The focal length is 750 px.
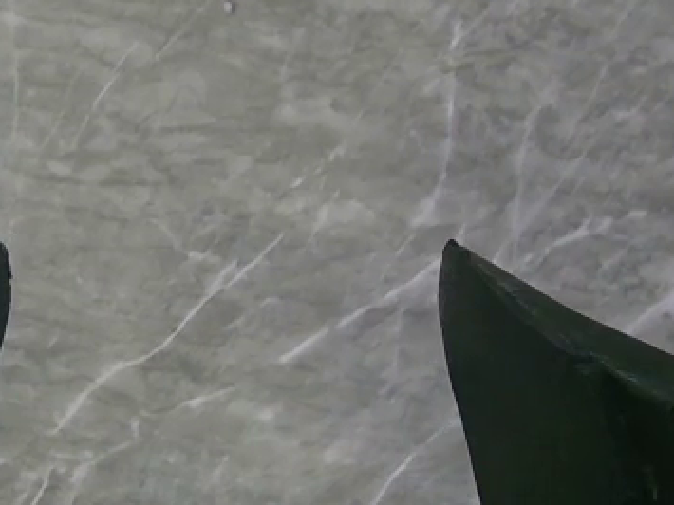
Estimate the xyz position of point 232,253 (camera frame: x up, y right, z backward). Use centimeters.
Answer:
(0.0, -4.4, -30.9)

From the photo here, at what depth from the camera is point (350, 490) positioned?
0.36 metres

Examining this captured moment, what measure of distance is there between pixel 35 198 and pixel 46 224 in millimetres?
12

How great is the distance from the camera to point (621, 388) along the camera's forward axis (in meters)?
0.09

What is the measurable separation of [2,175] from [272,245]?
11.2 centimetres

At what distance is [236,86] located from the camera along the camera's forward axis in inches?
11.24

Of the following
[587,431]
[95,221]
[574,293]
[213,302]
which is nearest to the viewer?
[587,431]

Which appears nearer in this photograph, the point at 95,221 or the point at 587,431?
the point at 587,431

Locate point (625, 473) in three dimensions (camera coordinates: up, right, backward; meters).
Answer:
(-0.022, 0.028, -0.081)

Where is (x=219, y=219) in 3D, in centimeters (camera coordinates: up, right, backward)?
(1.4, -4.8, -30.3)

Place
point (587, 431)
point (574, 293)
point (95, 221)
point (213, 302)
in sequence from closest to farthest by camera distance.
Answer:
point (587, 431) < point (95, 221) < point (213, 302) < point (574, 293)

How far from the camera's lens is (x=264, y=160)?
0.30 metres

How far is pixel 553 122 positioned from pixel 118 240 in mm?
185

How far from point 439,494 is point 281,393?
0.09 meters

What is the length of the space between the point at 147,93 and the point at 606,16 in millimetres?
186

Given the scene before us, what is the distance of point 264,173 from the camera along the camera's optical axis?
30.0 cm

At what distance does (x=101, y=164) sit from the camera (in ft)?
0.94

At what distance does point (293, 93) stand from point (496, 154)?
0.09 m

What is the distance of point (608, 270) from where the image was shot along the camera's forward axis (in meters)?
0.34

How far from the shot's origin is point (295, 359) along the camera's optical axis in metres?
0.33

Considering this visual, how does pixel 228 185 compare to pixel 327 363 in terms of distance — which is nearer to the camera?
pixel 228 185

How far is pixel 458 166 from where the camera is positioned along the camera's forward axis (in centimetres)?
31.4
